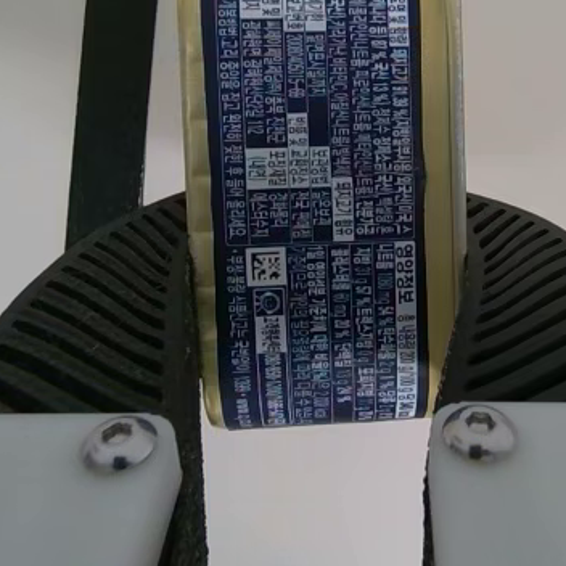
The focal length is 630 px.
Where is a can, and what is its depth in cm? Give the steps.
Pixel: (322, 86)
Edges: (186, 192), (464, 179)
Span in pixels = sqrt((464 - 186)^2 + (192 - 179)^2) = 278 px
Physical span ≈ 4.5 cm
Distance = focal length * physical span / span in pixels = 630 * 4.5 / 278 = 10.2 cm
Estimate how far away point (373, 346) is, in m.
0.106
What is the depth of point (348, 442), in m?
0.262
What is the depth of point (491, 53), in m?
0.264
